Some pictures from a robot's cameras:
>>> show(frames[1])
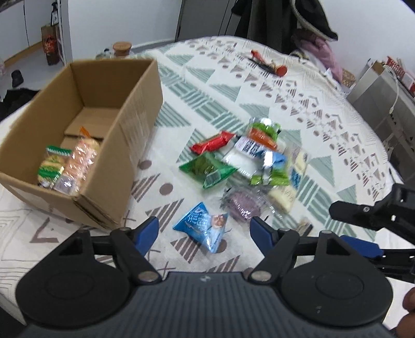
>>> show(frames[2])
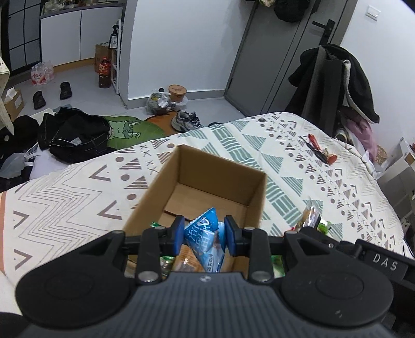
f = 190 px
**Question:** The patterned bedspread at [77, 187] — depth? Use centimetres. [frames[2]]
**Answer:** 30.0 cm.

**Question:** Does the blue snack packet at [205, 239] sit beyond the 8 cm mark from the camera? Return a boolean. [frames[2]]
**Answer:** True

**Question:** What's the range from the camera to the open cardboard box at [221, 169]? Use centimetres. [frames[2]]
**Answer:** 30.6 cm.

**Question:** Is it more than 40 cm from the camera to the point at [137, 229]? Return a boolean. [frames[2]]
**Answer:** False

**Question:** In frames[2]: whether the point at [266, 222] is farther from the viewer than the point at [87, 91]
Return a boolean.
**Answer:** False

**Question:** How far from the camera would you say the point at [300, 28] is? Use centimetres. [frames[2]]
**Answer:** 87.5 cm.

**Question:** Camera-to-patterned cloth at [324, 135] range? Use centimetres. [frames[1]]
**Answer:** 35.6 cm.

